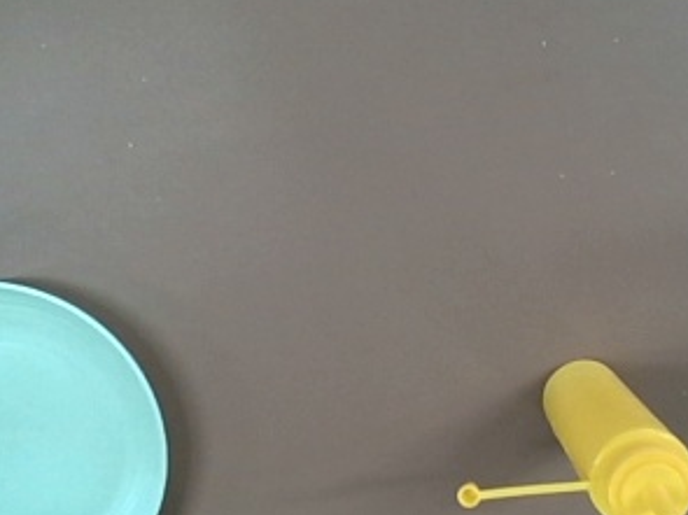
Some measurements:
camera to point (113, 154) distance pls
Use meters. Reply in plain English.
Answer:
From the viewpoint of this photo, point (113, 154) is 0.524 meters away.
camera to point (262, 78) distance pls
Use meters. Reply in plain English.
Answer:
From the viewpoint of this photo, point (262, 78) is 0.513 meters away.
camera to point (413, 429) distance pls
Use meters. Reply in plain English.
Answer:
From the viewpoint of this photo, point (413, 429) is 0.532 meters away.
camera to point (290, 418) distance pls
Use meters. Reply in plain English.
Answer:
From the viewpoint of this photo, point (290, 418) is 0.536 meters away.
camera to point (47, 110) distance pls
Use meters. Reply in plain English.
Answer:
From the viewpoint of this photo, point (47, 110) is 0.524 meters away.
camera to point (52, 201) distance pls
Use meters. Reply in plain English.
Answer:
From the viewpoint of this photo, point (52, 201) is 0.530 meters away.
